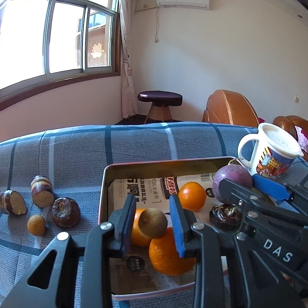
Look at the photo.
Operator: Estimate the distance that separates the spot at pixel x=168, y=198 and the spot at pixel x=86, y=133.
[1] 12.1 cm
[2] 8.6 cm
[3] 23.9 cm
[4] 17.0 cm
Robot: 4
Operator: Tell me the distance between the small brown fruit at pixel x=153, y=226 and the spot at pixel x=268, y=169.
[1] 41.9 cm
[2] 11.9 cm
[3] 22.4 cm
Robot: 3
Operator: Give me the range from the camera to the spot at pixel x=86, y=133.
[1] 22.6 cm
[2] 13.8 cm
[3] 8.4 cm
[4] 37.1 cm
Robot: 1
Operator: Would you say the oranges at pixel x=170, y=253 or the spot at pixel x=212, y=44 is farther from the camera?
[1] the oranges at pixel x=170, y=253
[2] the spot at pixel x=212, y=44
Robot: 2
